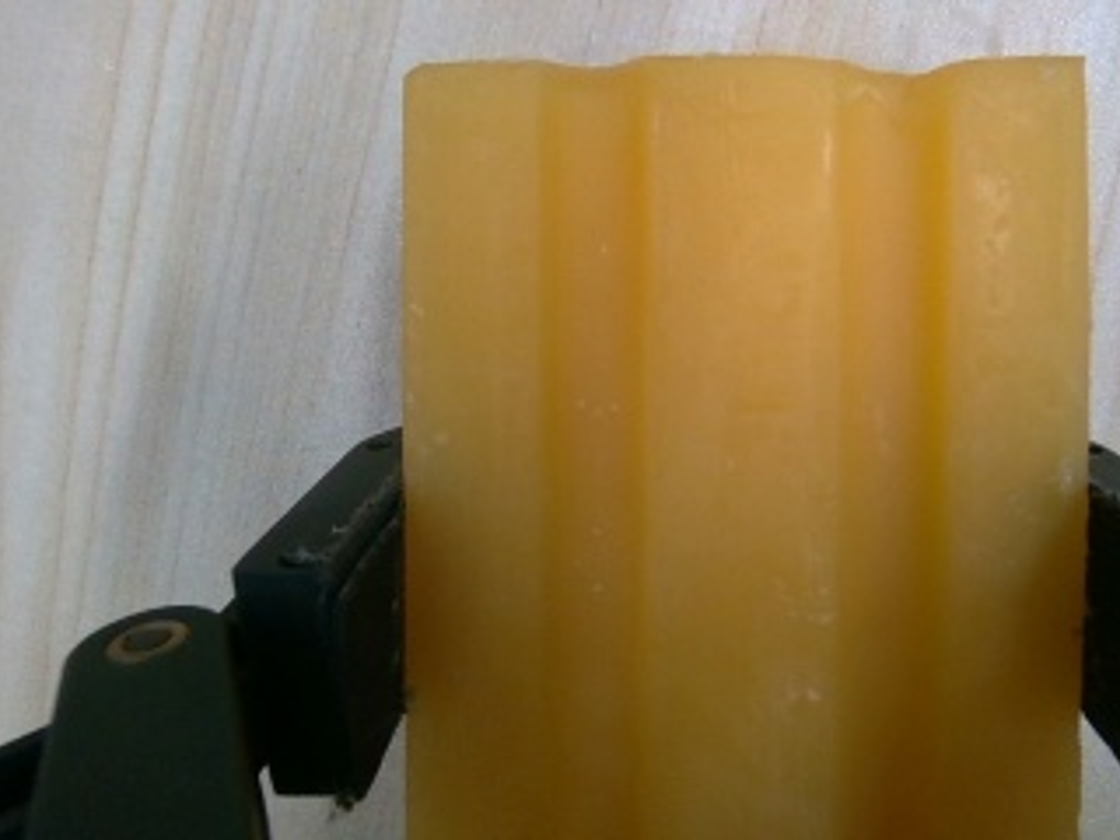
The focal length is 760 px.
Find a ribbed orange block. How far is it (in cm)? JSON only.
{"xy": [743, 330], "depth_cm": 6.9}
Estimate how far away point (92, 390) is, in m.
0.11
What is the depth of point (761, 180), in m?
0.07
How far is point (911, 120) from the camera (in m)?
0.07
